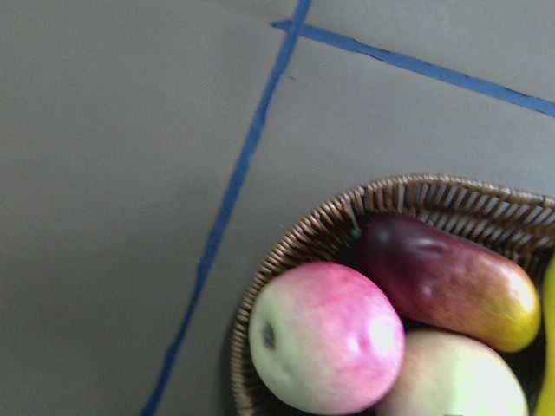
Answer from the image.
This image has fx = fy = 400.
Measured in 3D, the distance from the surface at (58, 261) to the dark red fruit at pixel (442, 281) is 26.5cm.
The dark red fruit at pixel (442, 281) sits 22.5cm from the camera.
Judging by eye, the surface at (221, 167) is 29.6cm from the camera.
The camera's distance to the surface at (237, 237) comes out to 29.3cm.
